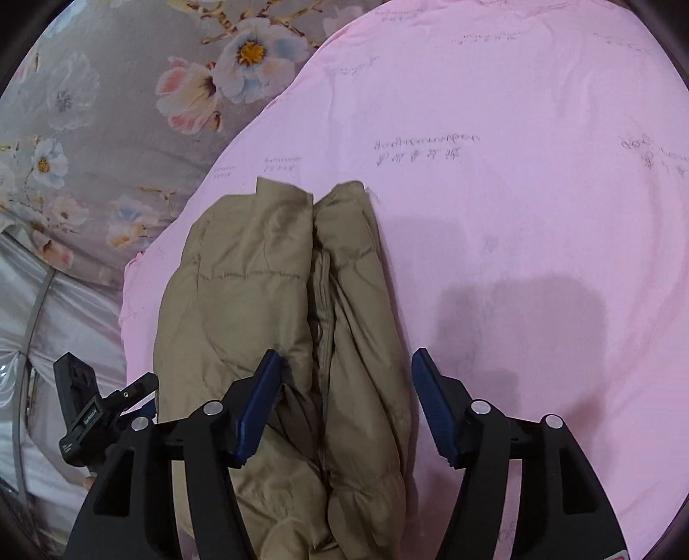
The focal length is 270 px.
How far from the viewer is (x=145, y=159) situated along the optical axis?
47.9cm

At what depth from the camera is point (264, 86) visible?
46.1 centimetres

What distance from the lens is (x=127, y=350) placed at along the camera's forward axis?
2.022ft

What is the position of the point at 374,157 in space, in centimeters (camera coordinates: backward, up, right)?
(-21.5, 11.7, 2.5)

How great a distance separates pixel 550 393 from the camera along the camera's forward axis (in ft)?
0.269

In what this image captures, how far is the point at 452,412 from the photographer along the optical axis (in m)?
0.073

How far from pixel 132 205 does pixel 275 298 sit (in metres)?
0.798

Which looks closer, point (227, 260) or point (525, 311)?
point (525, 311)

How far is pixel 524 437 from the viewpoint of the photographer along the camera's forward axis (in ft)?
0.196

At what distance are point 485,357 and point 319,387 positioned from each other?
0.083m

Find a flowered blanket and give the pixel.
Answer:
(107, 129)

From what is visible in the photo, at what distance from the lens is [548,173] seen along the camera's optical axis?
0.111 metres

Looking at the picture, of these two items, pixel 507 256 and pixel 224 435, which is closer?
pixel 224 435

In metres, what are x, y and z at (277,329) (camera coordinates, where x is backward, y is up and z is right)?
(-0.128, -0.020, -0.034)

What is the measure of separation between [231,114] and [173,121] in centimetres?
14.9

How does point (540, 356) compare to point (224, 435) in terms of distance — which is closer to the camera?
point (224, 435)

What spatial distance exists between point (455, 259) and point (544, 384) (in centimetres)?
8.1

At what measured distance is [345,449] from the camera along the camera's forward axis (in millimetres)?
109
